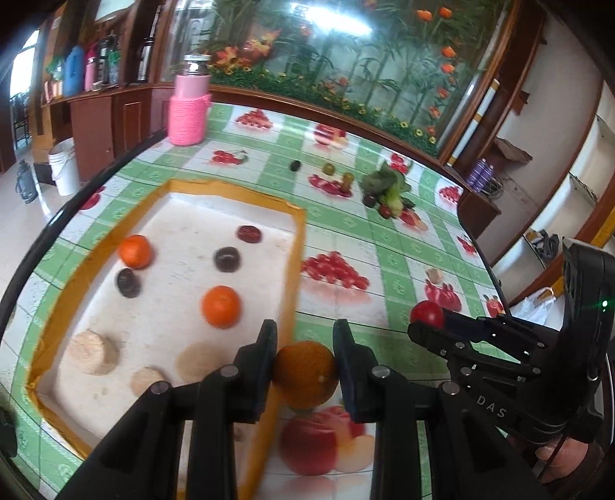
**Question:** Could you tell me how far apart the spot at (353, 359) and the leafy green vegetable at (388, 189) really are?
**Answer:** They're about 15.8 inches apart.

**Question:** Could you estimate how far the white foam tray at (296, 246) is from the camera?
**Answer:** Approximately 9.3 inches.

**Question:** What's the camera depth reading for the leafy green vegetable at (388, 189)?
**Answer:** The depth is 16.3 inches.

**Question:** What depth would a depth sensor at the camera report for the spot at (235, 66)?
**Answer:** I'd estimate 33.6 inches.

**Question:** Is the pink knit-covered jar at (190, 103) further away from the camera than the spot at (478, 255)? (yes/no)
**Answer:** No

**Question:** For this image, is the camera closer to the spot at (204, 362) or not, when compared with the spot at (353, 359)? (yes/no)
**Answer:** No

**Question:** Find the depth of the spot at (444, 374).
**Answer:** I'd estimate 9.0 inches.

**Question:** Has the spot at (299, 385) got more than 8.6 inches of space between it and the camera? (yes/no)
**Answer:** No

